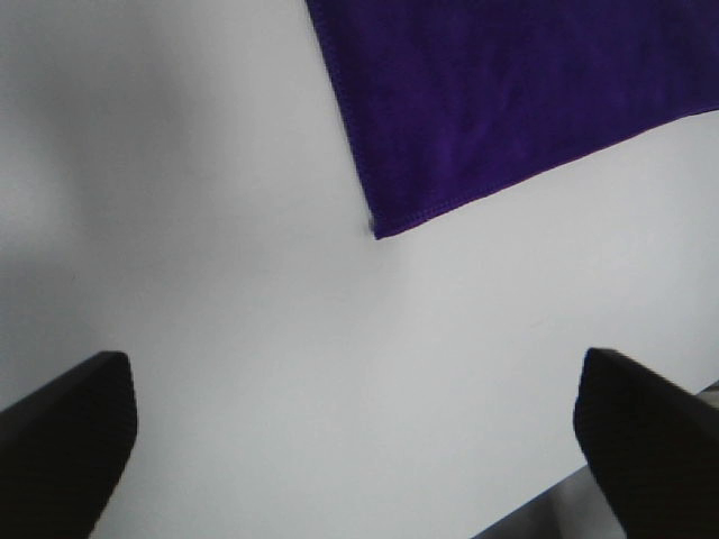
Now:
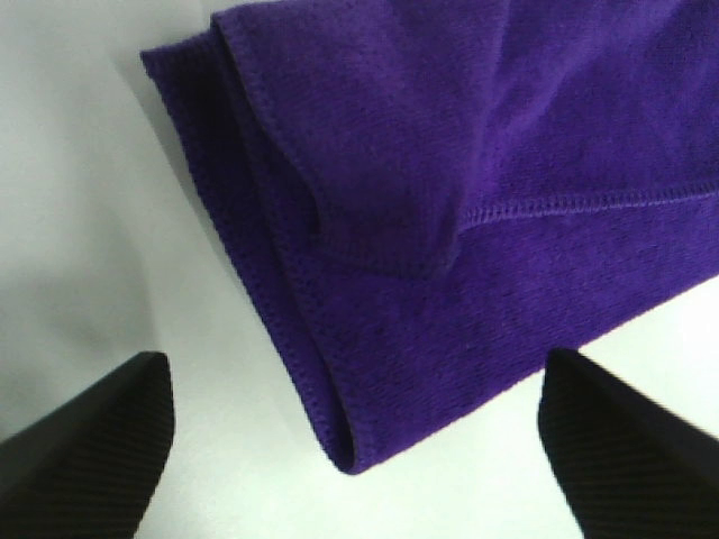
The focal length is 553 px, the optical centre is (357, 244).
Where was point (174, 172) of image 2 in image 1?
out of view
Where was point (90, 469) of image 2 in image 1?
on the gripper
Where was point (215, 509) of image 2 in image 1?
out of view
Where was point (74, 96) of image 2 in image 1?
out of view
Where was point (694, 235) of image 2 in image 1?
out of view
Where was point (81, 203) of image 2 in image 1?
out of view
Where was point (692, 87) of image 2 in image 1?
out of view
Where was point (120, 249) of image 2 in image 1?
out of view
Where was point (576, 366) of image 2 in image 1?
on the gripper
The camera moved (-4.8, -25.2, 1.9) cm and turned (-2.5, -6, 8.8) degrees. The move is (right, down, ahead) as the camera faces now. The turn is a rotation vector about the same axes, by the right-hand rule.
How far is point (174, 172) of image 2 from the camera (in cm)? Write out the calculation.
Match in image 1: out of view, so can't triangulate
Estimated depth: about 14.6 cm
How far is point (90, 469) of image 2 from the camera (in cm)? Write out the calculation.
Match in image 1: it moves with the camera, so can't triangulate
Estimated depth: about 8.6 cm
